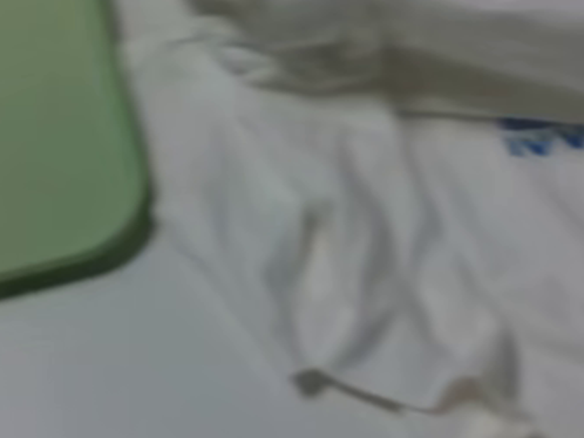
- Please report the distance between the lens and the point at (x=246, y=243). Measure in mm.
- Approximately 334 mm.
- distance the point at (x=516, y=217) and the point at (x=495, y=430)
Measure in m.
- Around 0.070 m, point to point.
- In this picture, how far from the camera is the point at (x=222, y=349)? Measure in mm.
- Roughly 340 mm.
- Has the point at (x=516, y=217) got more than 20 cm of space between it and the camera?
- Yes
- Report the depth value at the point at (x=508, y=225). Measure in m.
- Somewhere near 0.339 m.
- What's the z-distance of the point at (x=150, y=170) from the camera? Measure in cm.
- 34.9 cm from the camera.
